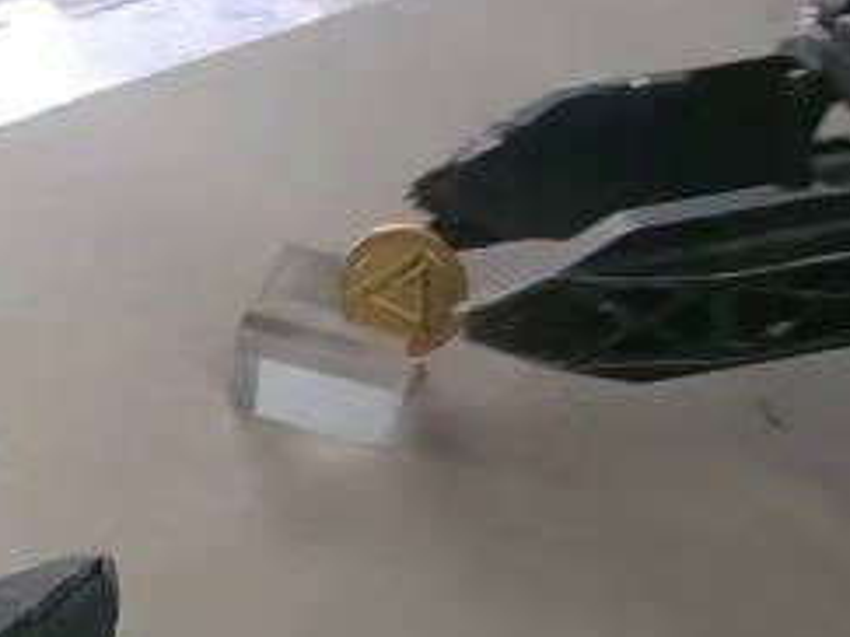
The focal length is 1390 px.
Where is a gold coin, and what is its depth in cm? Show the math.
Location: (400, 271)
Opposite edges: (348, 255), (455, 309)
Apparent span = √((455 − 348)² + (309 − 255)²) = 120 px
Actual span ≈ 2.1 cm
Distance from the camera = focal length × actual span ÷ apparent span = 1390 × 2.1 ÷ 120 = 24.3 cm
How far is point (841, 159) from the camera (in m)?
0.233
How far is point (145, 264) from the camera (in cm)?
25.8
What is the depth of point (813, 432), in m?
0.243
